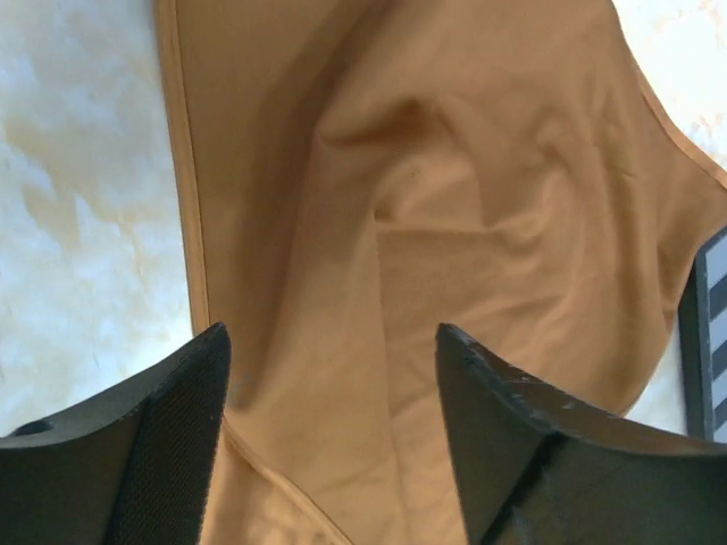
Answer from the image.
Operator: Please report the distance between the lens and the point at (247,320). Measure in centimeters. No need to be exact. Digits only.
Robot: 23
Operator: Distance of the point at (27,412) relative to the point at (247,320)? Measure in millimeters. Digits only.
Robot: 96
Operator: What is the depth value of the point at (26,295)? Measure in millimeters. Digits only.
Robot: 178
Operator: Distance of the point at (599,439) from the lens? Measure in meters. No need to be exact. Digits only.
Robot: 0.07
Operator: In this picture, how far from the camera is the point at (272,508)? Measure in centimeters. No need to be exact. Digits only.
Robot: 27
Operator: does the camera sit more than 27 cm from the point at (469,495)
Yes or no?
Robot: No.
